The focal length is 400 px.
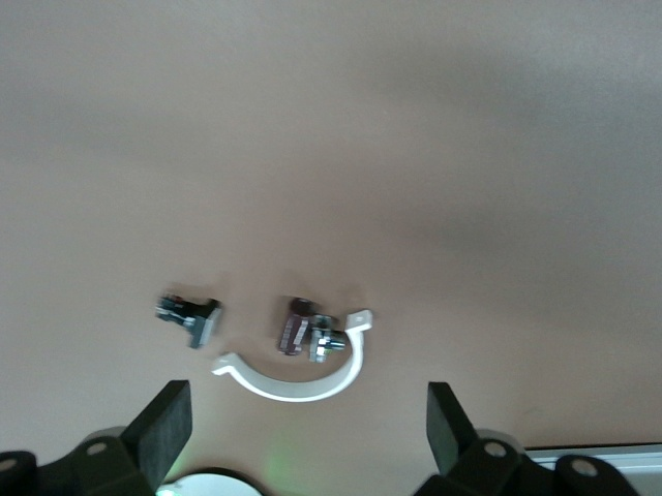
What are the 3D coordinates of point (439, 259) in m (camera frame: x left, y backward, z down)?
(-0.106, -0.406, 0.008)

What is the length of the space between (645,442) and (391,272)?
0.45m

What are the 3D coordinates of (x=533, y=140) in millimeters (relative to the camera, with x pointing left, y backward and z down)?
(-170, -341, -96)

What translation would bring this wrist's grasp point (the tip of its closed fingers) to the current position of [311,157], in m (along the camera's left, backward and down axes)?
(0.010, -0.193, -0.147)

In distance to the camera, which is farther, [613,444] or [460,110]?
[613,444]

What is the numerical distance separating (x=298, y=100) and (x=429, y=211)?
155 millimetres

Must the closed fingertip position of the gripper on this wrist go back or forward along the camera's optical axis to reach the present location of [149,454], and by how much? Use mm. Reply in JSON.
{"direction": "back", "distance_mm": 45}

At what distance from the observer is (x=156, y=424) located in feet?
0.40

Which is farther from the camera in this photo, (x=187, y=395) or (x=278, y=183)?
(x=278, y=183)

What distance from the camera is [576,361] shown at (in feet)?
1.54

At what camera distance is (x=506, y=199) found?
37.0 centimetres

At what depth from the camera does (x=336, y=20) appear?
302 millimetres

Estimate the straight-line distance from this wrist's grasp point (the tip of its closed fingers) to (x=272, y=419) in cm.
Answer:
42.1

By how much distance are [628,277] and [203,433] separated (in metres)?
0.56

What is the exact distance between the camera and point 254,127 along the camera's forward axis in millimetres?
345

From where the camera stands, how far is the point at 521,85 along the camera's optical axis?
32.0 cm

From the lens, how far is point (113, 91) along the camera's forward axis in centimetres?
33.4

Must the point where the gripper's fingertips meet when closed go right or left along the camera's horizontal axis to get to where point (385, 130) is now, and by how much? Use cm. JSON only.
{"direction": "right", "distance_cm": 5.4}

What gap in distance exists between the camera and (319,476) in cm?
61.1

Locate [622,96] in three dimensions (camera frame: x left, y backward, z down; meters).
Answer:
(-0.233, -0.321, -0.126)

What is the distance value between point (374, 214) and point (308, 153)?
85mm

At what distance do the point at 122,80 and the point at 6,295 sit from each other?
0.981 ft

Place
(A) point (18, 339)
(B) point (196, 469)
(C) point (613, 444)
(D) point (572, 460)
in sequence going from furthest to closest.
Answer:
1. (B) point (196, 469)
2. (C) point (613, 444)
3. (A) point (18, 339)
4. (D) point (572, 460)

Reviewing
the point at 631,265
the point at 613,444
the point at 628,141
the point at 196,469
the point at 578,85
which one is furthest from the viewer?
the point at 196,469

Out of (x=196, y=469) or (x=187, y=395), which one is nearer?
(x=187, y=395)

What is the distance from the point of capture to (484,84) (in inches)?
12.61

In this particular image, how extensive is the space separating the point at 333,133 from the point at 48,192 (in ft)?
0.93
